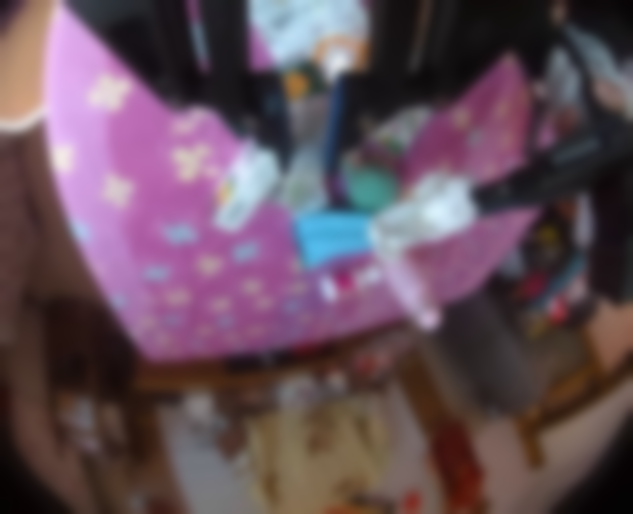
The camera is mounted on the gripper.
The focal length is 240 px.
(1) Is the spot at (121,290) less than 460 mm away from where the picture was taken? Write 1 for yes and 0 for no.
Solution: 1
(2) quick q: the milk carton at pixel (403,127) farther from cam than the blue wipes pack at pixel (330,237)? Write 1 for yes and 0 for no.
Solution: 0
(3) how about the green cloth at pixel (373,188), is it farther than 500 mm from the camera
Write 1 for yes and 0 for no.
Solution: 0
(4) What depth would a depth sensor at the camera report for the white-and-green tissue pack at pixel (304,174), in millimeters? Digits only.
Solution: 110
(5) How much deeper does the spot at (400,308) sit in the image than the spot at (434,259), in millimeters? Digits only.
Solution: 209
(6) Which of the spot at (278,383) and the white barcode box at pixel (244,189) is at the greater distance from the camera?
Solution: spot at (278,383)
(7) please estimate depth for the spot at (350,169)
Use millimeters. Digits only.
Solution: 246
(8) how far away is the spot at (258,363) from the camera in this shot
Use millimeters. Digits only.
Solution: 1321
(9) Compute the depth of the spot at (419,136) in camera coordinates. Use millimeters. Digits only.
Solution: 275
